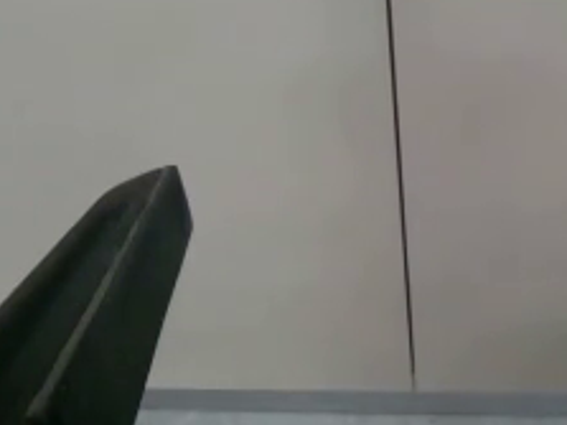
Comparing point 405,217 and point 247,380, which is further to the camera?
point 247,380

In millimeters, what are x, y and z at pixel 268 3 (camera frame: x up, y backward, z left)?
(125, -511, 7)

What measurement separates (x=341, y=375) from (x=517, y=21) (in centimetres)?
39.2

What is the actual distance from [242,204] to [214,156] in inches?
1.86

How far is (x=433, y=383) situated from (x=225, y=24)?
398mm

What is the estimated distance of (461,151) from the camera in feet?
1.853

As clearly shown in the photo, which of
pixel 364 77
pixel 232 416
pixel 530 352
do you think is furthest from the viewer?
pixel 232 416

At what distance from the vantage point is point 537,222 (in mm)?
599

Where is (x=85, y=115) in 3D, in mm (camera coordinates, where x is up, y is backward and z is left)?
(65, -593, 130)

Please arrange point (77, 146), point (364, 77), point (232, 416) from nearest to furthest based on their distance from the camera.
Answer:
point (364, 77)
point (77, 146)
point (232, 416)

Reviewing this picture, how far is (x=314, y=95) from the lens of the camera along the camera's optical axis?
1.814ft

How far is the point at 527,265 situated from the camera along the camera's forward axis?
24.91 inches

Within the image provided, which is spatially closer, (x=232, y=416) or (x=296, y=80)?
(x=296, y=80)

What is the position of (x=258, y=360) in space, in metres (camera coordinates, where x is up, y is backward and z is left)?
(-0.134, -0.764, 0.020)

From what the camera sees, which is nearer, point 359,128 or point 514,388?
point 359,128

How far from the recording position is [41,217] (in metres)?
0.669

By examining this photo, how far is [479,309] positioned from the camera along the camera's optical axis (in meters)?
0.675

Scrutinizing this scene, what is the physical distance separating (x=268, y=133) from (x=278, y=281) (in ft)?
0.497

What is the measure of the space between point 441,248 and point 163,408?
1.425 feet

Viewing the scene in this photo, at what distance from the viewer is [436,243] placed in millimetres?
630

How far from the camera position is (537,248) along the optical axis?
2.027 ft

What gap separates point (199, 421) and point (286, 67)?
20.19 inches

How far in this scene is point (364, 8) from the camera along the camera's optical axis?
50.2 cm
